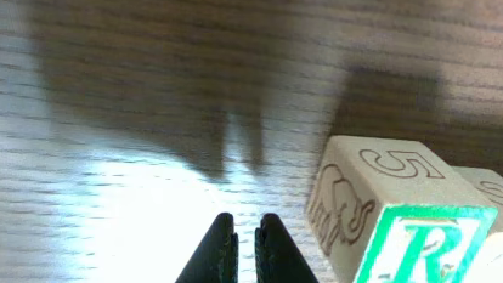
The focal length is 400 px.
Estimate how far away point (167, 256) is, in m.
0.11
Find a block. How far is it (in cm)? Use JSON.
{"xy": [401, 218], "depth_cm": 8.2}
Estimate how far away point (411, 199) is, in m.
0.08
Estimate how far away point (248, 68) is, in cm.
9.5
